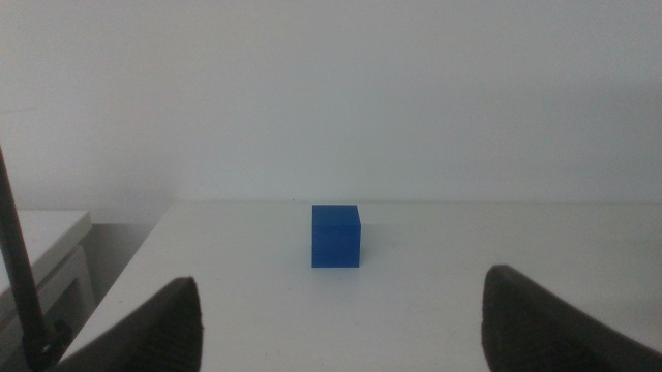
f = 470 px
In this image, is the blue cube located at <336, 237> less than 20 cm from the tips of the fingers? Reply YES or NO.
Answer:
NO.
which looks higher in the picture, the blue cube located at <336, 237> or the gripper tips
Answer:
The blue cube located at <336, 237>.
